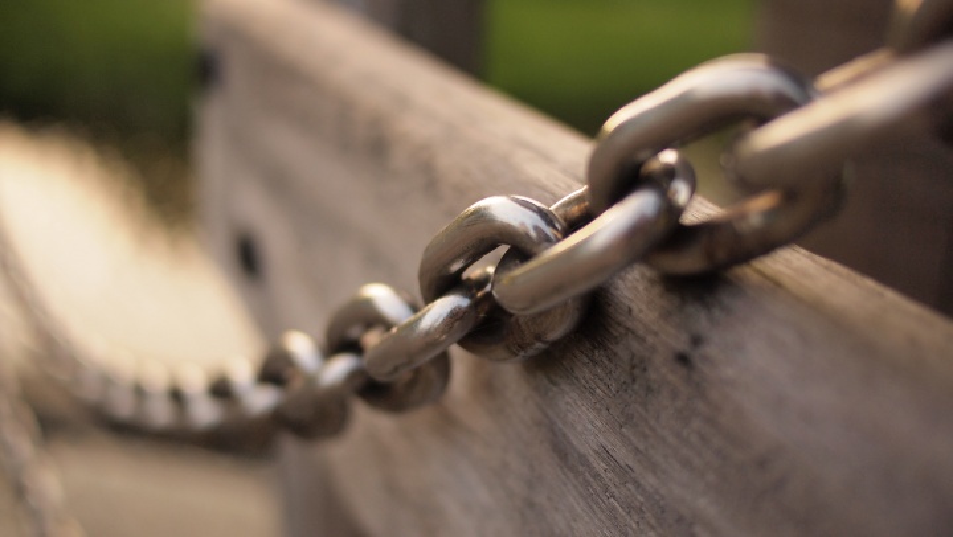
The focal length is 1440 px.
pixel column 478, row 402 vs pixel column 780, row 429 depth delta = 93 millimeters
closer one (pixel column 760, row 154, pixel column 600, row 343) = pixel column 760, row 154
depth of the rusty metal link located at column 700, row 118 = 205 millimeters
